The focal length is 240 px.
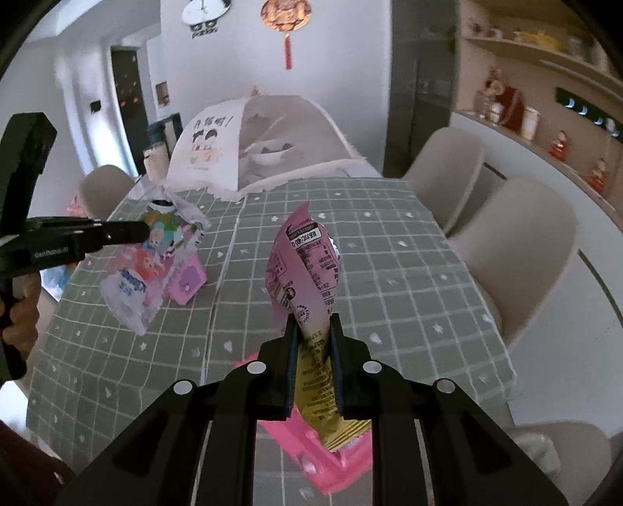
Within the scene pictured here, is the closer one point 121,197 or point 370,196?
point 370,196

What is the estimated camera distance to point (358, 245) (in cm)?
43.6

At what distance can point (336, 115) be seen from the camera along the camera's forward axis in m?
1.731

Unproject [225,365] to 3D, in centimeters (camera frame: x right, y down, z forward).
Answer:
(-11.3, 13.4, 27.8)

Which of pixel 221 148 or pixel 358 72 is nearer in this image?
pixel 221 148

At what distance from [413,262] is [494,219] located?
0.538 m

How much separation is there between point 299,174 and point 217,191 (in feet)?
0.753

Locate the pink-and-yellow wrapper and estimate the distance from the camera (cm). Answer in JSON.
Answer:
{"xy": [304, 265], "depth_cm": 11.2}

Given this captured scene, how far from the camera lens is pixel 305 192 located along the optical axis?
0.577 meters

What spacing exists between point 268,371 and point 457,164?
108.9cm

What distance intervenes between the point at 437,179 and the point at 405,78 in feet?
3.270

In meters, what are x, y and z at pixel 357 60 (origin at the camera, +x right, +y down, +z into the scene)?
(0.355, -1.585, 1.379)

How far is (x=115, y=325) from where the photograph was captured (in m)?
0.306

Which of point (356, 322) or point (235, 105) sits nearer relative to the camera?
point (356, 322)

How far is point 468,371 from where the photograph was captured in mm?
253

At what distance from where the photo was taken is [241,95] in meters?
1.492

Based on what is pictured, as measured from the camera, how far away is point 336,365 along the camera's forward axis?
81mm

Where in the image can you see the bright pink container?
[331, 452]

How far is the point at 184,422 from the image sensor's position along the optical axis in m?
0.047
